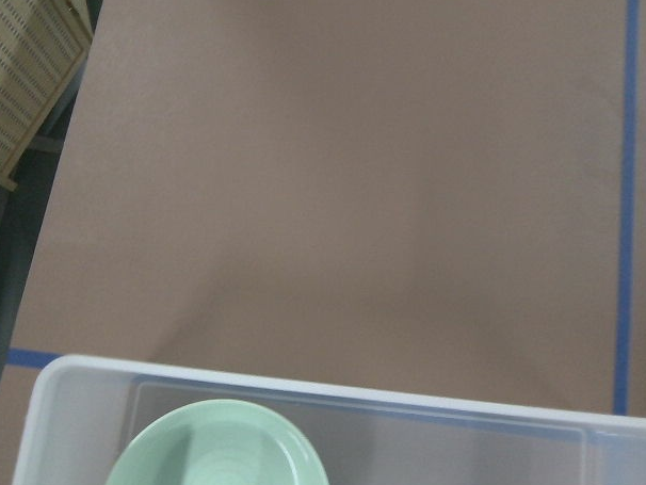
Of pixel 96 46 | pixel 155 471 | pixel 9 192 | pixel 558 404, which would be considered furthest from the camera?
pixel 9 192

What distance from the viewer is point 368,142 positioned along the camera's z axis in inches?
14.02

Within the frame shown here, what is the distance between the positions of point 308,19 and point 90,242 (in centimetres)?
22.4

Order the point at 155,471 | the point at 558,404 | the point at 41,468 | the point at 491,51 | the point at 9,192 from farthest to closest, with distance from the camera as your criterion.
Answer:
the point at 9,192 → the point at 491,51 → the point at 558,404 → the point at 155,471 → the point at 41,468

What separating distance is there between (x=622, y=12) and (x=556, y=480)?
0.361 meters

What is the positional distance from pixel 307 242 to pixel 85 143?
0.166 metres

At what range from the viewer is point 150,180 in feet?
1.108

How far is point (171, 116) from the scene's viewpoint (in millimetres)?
349

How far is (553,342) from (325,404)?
160 millimetres

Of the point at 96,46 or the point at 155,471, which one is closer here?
the point at 155,471

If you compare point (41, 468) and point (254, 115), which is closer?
point (41, 468)

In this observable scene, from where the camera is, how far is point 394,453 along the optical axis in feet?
1.020

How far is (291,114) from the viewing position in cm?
35.6

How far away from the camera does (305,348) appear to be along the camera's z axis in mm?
321

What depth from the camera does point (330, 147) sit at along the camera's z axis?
0.353 m

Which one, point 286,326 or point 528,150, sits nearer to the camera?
point 286,326

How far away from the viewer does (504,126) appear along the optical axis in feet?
1.206

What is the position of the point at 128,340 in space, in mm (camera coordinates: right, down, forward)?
(-123, 62, 314)

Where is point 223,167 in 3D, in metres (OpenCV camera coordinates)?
(-0.069, -0.052, 0.343)

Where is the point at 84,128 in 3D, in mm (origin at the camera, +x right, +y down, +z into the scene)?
(-163, -78, 342)

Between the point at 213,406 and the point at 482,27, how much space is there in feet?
1.105

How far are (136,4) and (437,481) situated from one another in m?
0.390

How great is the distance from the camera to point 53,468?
0.226 meters
